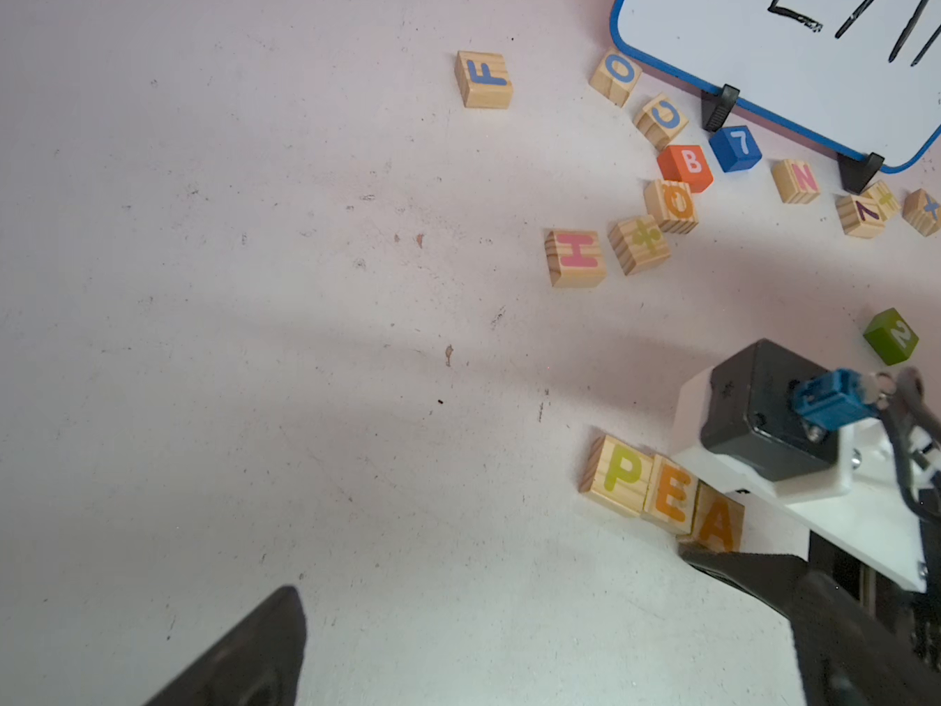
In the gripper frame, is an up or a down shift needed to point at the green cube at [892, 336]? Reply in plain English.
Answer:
To aim directly at the green cube at [892, 336], the end effector must shift, in its own frame, down.
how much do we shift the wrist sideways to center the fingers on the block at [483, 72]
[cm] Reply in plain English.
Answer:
Roughly 2.8 cm left for the block at [483, 72].
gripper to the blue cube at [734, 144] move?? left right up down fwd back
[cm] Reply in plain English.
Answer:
Should be 15.7 cm right, 5.7 cm up and 32.0 cm forward.
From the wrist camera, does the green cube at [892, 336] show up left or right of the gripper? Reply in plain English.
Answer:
My answer: right.
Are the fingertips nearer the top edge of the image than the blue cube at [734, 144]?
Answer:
No.
